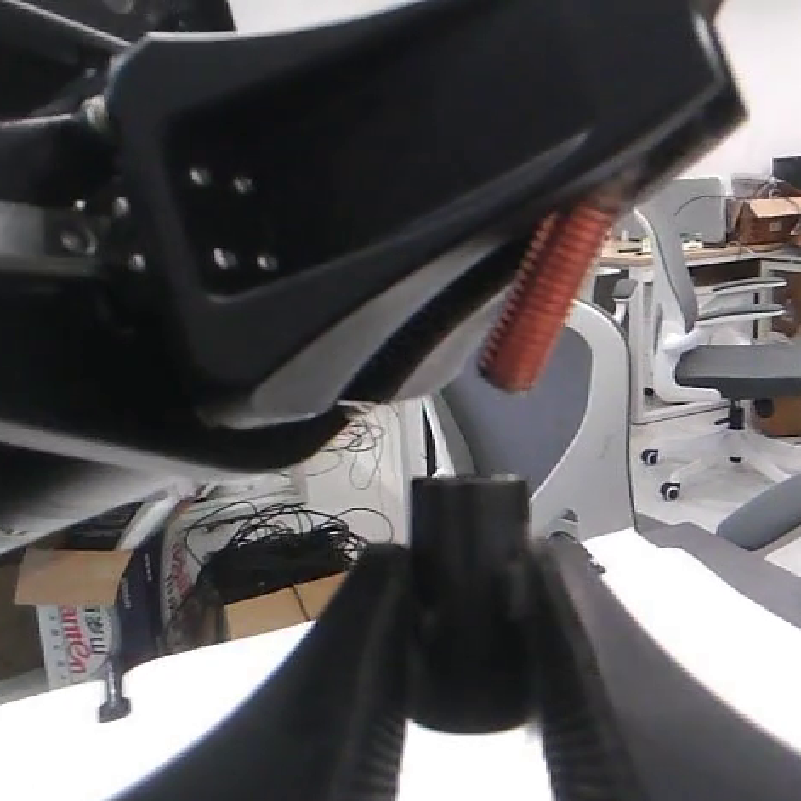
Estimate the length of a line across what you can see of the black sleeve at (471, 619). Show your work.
Physical span: about 3.2 cm
Opposite edges: (471, 477), (471, 733)
Span in the image = 733 - 477 = 256 px
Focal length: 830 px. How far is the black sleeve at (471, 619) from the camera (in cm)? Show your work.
Distance = focal length * physical span / span in the image = 830 * 3.2 / 256 = 10.4 cm
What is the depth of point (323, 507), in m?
2.869
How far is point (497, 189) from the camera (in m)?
0.104
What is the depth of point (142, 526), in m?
1.854
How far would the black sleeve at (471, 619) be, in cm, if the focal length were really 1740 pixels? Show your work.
Distance = focal length * physical span / span in the image = 1740 * 3.2 / 256 = 21.8 cm
